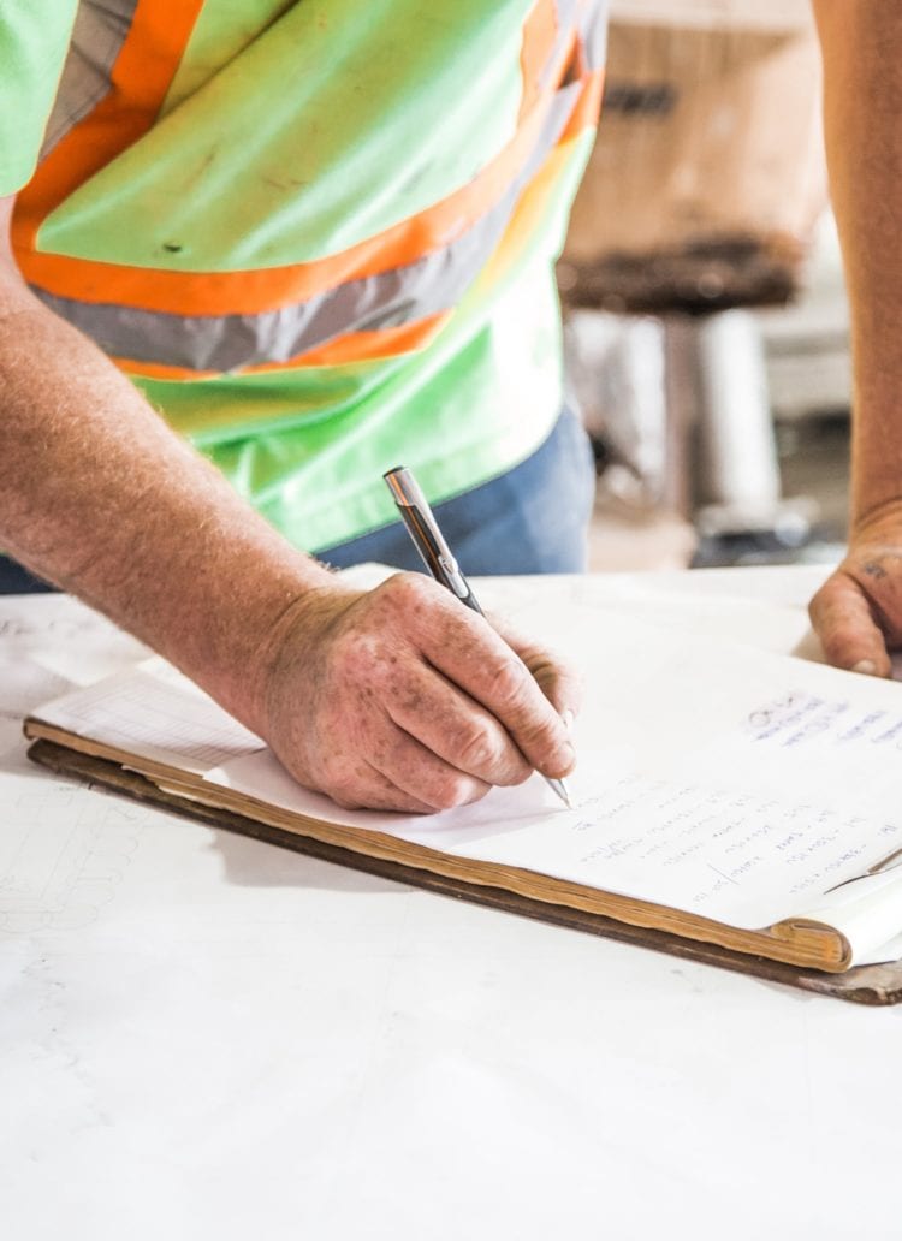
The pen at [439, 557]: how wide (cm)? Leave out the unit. 0.8
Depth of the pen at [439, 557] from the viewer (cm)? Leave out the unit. 70.3
